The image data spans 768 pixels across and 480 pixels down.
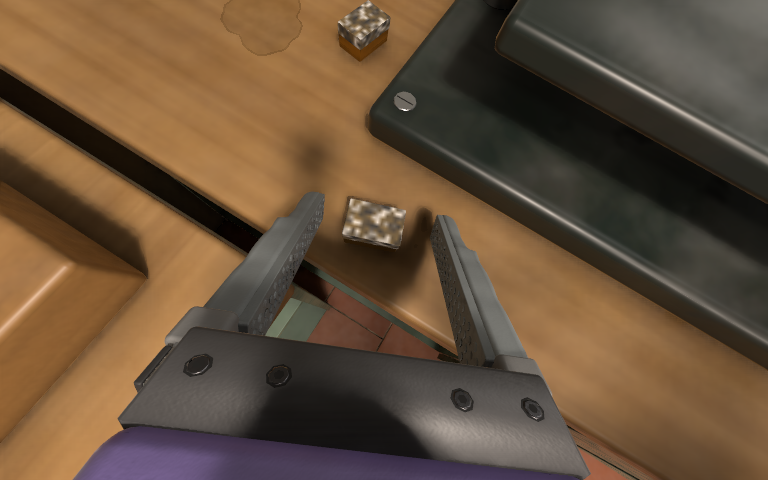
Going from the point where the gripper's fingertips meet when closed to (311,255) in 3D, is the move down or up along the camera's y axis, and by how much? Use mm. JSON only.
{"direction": "down", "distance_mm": 25}

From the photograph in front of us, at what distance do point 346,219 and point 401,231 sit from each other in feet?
0.115

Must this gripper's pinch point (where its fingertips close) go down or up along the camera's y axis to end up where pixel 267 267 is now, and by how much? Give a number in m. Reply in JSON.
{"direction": "down", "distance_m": 0.024}

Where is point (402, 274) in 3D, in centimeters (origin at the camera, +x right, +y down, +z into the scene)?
(1.2, 2.3, 18.6)

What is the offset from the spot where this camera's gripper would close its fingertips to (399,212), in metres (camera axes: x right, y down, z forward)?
(0.013, -0.003, 0.008)

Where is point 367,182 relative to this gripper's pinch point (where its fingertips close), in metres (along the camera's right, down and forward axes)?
(-0.009, -0.028, 0.034)

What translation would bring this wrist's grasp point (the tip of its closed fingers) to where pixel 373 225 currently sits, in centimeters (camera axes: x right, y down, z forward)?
(-0.4, 0.5, 0.4)

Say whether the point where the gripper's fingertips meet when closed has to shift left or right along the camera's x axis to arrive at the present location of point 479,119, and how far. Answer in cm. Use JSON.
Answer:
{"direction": "right", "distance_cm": 6.9}

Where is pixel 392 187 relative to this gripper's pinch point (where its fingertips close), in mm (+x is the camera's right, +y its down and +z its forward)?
(9, -24, 35)

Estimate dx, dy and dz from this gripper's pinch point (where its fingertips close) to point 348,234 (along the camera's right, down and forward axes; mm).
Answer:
(-19, 11, 1)

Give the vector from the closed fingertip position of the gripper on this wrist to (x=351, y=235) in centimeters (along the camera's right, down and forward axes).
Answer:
(-1.7, 1.2, 0.1)

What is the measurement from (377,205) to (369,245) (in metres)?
0.027

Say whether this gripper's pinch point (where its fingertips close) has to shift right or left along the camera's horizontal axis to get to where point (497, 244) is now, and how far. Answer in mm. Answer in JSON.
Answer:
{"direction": "right", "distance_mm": 85}

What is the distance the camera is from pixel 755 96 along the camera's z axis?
120 millimetres

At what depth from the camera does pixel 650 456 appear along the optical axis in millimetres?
172

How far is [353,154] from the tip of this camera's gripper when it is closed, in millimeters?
67

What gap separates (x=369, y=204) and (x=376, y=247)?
29 millimetres

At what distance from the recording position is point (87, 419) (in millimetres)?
146

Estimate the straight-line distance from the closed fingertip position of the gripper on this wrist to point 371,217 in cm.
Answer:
0.7

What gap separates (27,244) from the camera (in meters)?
0.120
